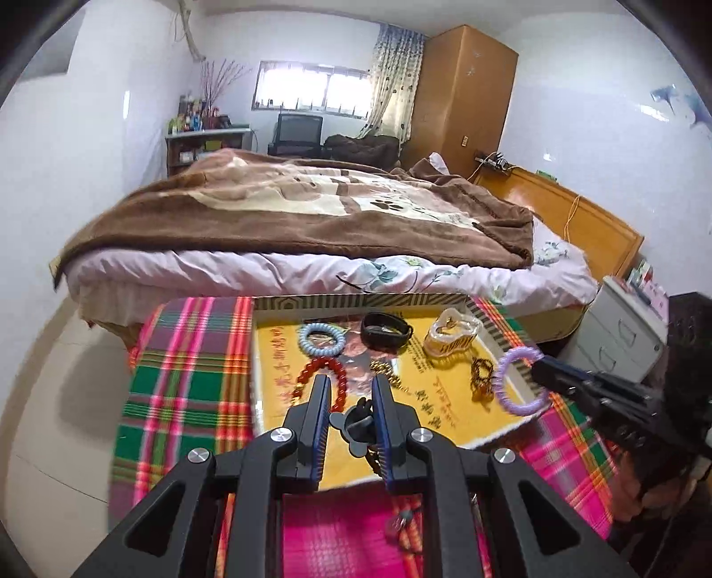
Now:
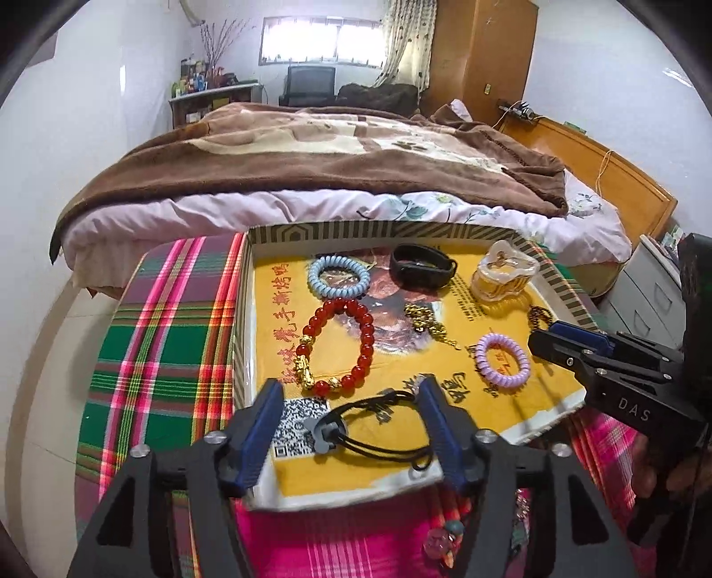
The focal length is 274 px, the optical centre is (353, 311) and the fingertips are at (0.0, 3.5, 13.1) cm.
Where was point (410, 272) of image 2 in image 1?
[375, 336]
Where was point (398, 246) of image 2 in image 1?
[368, 314]
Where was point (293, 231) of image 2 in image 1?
[287, 302]
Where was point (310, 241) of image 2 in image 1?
[300, 310]
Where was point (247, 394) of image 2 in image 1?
[257, 424]
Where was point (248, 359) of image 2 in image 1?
[256, 400]
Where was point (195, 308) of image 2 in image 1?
[212, 358]
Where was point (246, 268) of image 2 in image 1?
[252, 329]
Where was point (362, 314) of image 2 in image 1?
[339, 369]
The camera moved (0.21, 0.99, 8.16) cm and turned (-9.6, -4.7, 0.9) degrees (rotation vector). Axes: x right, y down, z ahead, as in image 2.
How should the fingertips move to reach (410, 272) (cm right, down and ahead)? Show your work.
Same point in image 1: (375, 336)
Lens distortion: too large to triangulate
Depth ~ 24.0 cm
Right of the camera = (x - centre x) * depth / focal length = (410 - 353) * 24.0 / 274 = 5.0 cm
Down from the camera = (y - centre y) * depth / focal length = (272 - 311) * 24.0 / 274 = -3.4 cm
From the fingertips = (right, down, depth) - fingertips = (5.0, -3.4, 24.0) - (0.0, 3.5, 13.1) = (5.0, -6.9, 10.9) cm
Would closing now pinch that exact spot? no
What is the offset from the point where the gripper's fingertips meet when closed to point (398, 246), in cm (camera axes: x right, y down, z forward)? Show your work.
Same point in image 1: (368, 314)
Lens distortion: too large to triangulate
Depth ~ 26.6 cm
Right of the camera ~ 4.6 cm
Down from the camera ~ -6.5 cm
From the fingertips = (right, down, depth) - fingertips = (4.6, -6.5, 26.6) - (0.0, 3.5, 13.1) = (4.6, -10.0, 13.5) cm
Would closing now pinch that exact spot? no
